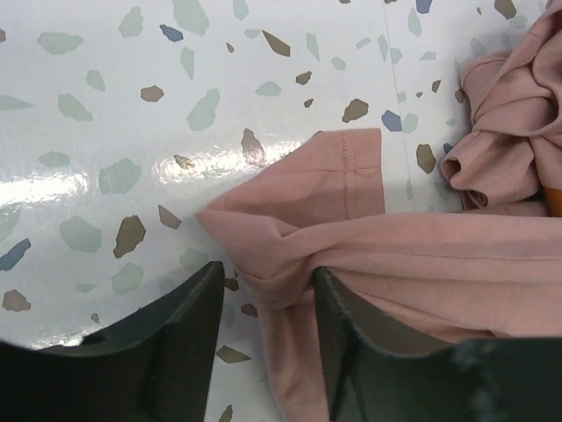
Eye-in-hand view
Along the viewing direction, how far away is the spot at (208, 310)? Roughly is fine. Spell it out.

Eleven centimetres

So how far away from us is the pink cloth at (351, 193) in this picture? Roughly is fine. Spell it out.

Nineteen centimetres

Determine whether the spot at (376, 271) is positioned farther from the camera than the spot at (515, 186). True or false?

False

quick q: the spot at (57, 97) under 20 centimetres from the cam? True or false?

True

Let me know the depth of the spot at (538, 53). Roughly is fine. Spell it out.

Nineteen centimetres

